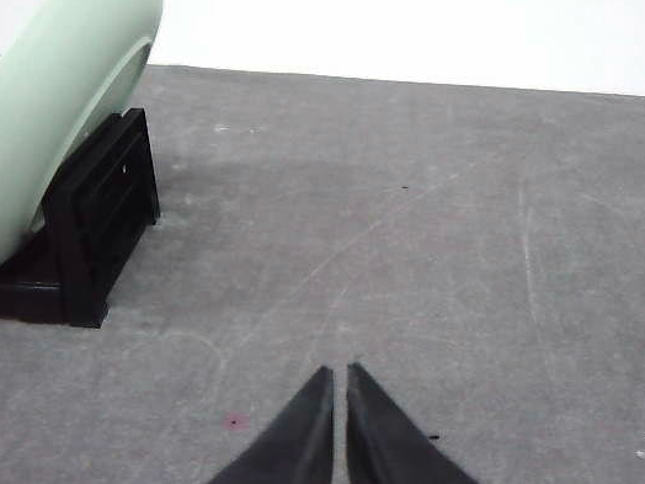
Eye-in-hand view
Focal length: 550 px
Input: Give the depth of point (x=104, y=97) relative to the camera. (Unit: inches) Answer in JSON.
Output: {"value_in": 10.8}
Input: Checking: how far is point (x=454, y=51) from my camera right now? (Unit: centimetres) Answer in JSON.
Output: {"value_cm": 66.8}
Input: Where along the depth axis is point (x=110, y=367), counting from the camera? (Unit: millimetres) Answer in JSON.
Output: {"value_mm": 276}
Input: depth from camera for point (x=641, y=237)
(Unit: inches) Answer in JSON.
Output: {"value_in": 15.9}
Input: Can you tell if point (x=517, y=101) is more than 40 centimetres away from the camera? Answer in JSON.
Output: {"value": true}
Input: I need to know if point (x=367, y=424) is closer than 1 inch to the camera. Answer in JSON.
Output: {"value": false}
